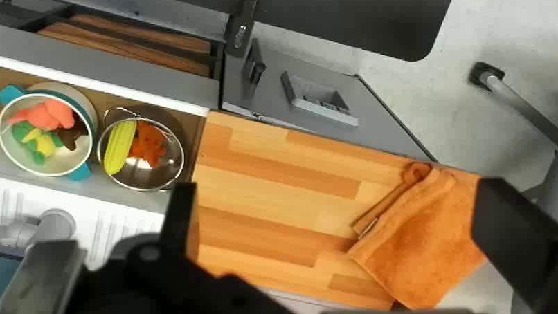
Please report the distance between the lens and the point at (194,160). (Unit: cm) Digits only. 70.4
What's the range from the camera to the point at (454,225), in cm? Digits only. 70.4
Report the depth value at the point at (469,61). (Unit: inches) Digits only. 45.1
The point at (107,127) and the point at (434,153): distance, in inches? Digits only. 32.1
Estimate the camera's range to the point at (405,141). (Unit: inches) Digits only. 30.1
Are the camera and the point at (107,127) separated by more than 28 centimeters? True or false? True.
